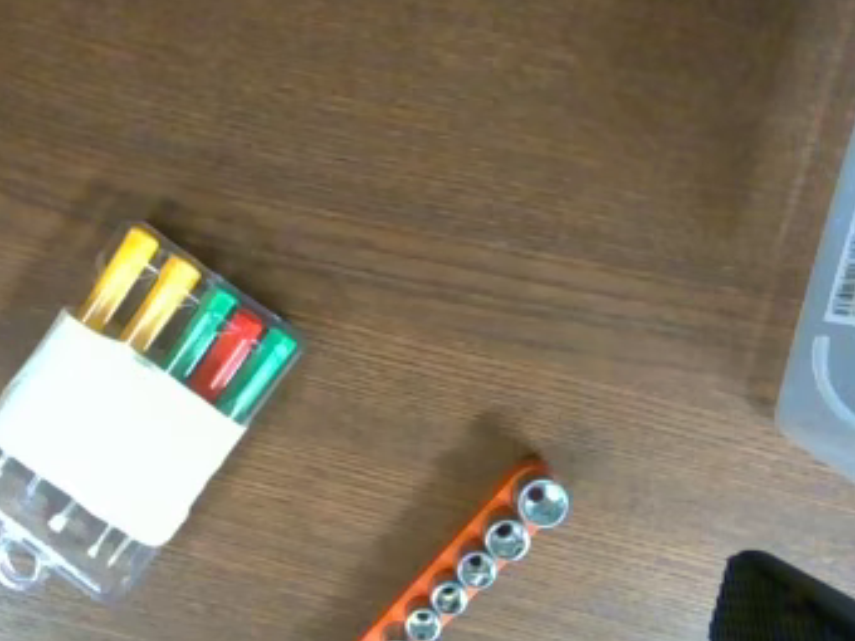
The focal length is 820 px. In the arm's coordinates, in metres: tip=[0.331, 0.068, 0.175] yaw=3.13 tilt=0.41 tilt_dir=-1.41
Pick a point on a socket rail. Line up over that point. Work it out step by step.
Socket rail: pixel (438, 599)
Where the gripper would land: (373, 383)
Gap right in the image ≈ 0.023 m
Gap up in the image ≈ -0.069 m
Image right, in the arm's axes = (cos(yaw), sin(yaw)) = (cos(3.13), sin(3.13)) = (-1.000, 0.012)
Image up, in the arm's axes = (-sin(yaw), cos(yaw)) = (-0.012, -1.000)
Move = gap right × image right + gap up × image up = 0.023 × (-1.000, 0.012) + (-0.069) × (-0.012, -1.000) = (-0.022, 0.069) m
Target = tip + move = (0.331, 0.068) + (-0.022, 0.069) = (0.309, 0.137) m
Distance to move = √((-0.022)² + 0.069²) = 0.072 m
Already lined up (within 0.02 m)? 0.072 ≥ 0.02, so no
